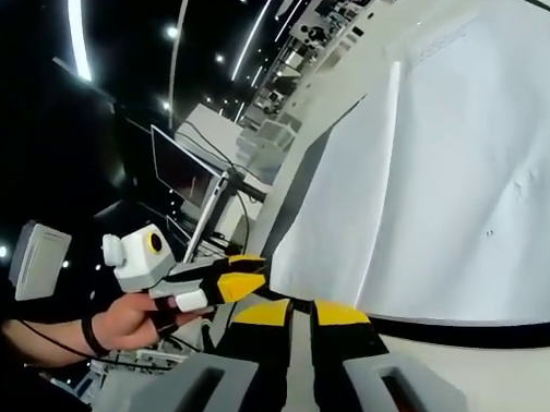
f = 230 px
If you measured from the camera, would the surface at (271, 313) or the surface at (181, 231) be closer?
The surface at (271, 313) is nearer the lens.
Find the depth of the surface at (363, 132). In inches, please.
The camera is 9.5 inches from the surface at (363, 132).
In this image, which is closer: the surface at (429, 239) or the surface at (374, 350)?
The surface at (374, 350) is closest.
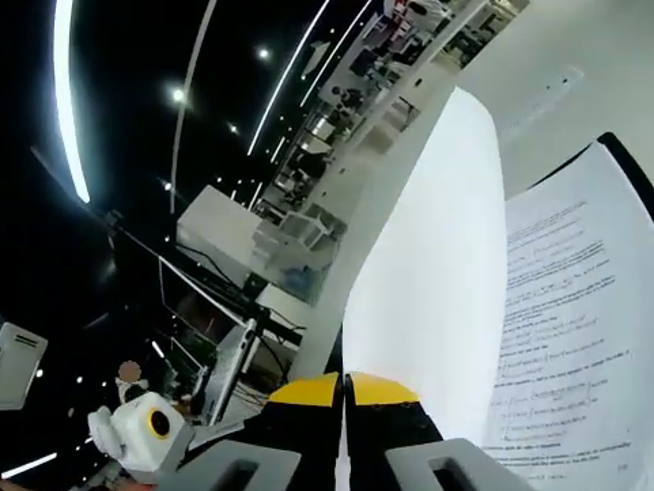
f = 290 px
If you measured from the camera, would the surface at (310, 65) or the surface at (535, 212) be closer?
The surface at (535, 212) is nearer the lens.
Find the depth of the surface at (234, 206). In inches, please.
The camera is 189.5 inches from the surface at (234, 206).
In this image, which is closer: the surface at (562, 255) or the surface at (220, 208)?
The surface at (562, 255) is closest.
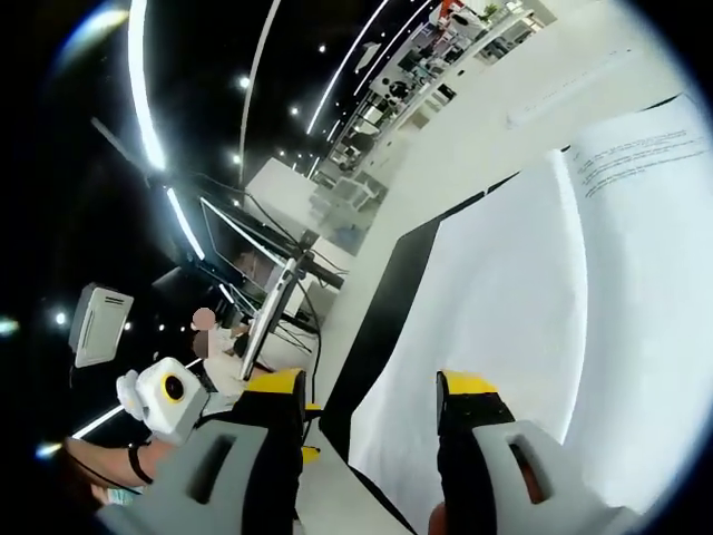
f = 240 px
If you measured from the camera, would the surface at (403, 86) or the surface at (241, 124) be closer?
The surface at (241, 124) is nearer the lens.
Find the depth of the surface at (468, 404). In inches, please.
The camera is 2.8 inches from the surface at (468, 404).
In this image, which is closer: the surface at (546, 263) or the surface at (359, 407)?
The surface at (546, 263) is closest.
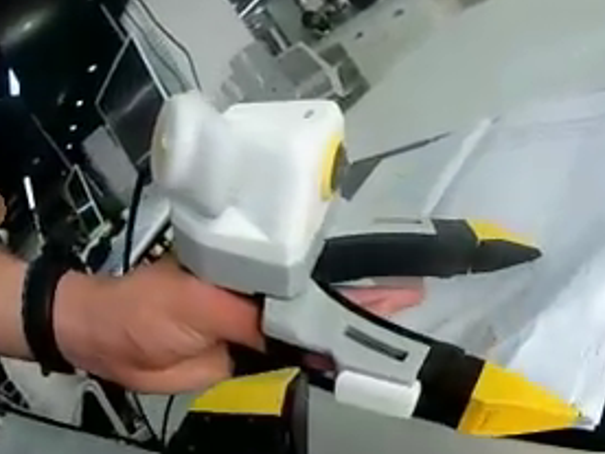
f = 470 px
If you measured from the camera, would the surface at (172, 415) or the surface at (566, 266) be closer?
The surface at (566, 266) is nearer the lens.
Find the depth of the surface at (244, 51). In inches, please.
The camera is 155.3 inches from the surface at (244, 51).
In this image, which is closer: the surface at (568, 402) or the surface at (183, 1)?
The surface at (568, 402) is closest.
